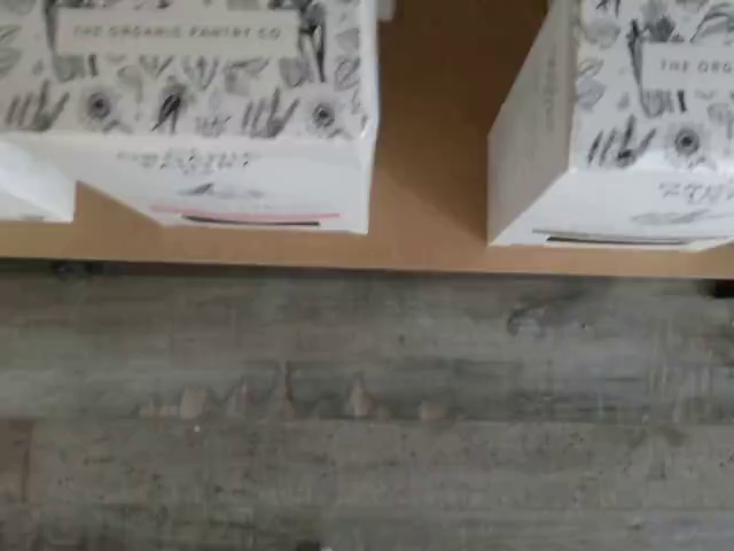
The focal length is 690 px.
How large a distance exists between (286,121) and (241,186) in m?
0.064

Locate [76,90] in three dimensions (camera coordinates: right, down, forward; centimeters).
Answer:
(-9.5, -6.3, 22.0)

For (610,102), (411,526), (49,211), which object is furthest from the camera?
(411,526)

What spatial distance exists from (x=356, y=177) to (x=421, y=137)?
0.493ft

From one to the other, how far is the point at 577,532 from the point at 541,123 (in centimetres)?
30.1

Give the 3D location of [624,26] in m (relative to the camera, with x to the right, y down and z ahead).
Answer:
(0.077, -0.081, 0.217)

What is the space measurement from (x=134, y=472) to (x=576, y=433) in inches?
11.45

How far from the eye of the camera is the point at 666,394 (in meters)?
0.462

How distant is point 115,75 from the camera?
0.721 ft

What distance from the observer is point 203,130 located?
220 millimetres

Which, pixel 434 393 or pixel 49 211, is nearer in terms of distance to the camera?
pixel 49 211

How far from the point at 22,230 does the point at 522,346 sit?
0.316 m

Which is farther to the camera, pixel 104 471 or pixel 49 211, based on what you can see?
pixel 104 471

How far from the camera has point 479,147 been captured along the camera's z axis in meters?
0.406

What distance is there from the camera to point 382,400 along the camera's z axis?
460mm

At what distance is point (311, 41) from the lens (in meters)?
0.217

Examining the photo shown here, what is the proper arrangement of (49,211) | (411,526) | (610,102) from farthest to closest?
(411,526) > (49,211) > (610,102)

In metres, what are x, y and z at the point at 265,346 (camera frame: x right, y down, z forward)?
(-0.075, 0.039, 0.465)

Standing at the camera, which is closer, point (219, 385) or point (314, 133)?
point (314, 133)

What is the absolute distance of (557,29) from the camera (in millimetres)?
235

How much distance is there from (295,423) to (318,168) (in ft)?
0.808

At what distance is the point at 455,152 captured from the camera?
1.331 ft

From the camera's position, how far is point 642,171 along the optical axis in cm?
22.0
